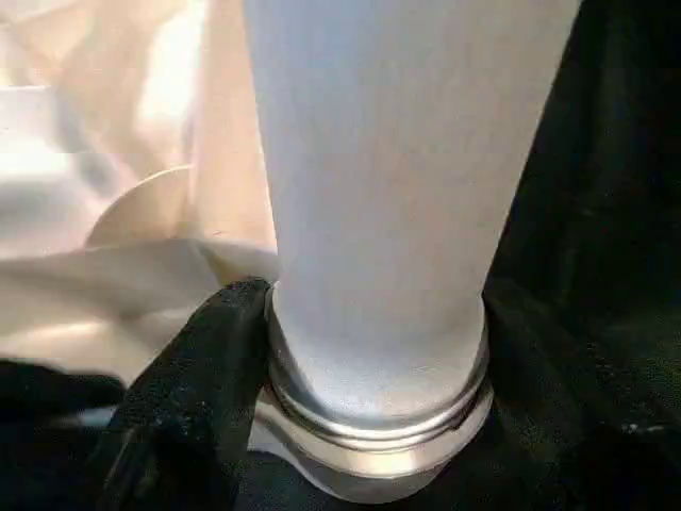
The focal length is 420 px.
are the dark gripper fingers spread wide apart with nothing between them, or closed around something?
they're closed around the ringed base of a silvery part.
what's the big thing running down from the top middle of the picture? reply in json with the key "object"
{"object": "smooth silvery tube"}
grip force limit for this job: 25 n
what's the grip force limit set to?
25 n
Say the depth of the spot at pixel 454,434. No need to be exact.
About 8 centimetres from the camera.
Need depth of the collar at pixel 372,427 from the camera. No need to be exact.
Roughly 8 centimetres.
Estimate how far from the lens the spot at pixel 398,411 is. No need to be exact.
The camera is 8 centimetres from the spot at pixel 398,411.
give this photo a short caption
gripper around a metallic part
